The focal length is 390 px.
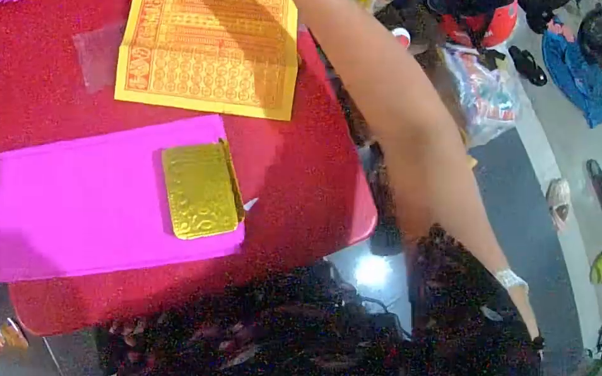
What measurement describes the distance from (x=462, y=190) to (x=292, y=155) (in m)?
0.19

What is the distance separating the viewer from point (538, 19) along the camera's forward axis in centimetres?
139.3

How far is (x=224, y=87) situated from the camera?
419 millimetres

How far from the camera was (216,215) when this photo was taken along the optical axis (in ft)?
1.26

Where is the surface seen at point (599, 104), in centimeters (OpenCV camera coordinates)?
(152.3, -36.0, 149.6)

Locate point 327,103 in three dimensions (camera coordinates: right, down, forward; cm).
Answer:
(3.2, -9.9, 45.1)

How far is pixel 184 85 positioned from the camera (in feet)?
1.34

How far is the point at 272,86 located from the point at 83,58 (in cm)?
22.9

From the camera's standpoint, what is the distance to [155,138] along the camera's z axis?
0.39 meters

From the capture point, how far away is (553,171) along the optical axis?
1331mm

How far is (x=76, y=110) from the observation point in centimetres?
38.2

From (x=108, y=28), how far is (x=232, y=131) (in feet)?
0.66

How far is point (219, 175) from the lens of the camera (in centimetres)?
38.9

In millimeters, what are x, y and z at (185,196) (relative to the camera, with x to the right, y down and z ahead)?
(-112, 9, 370)

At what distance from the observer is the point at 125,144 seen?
0.38m
